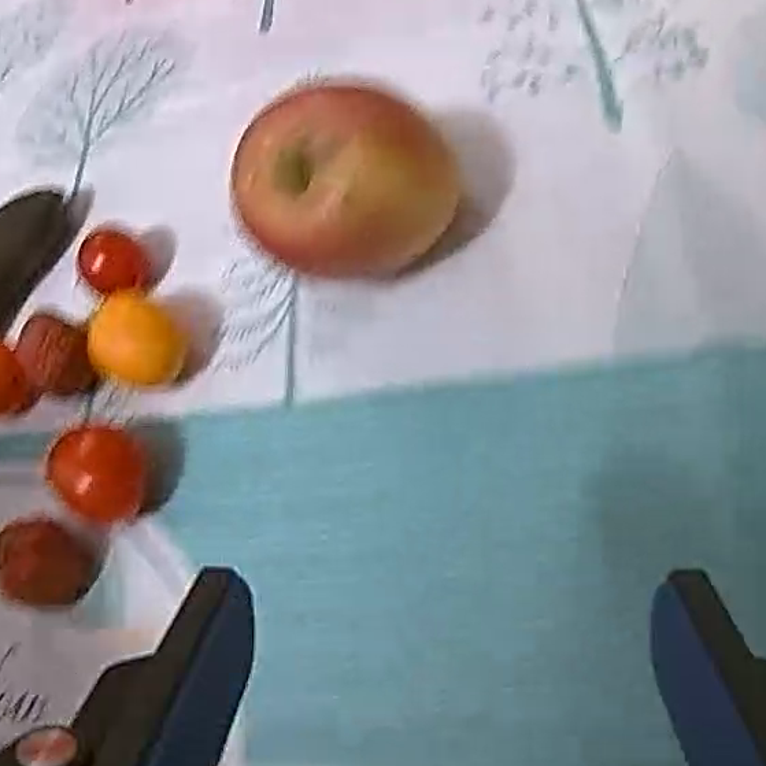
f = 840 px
required jaw opening for the red apple (metres) ... 0.069
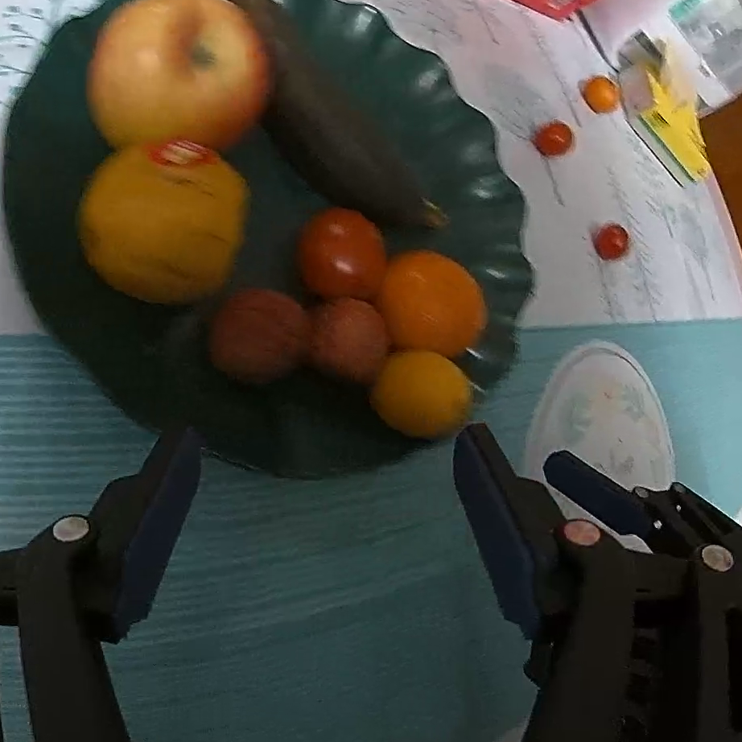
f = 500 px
required jaw opening for the red tomato near (339, 244) (metres) ... 0.033
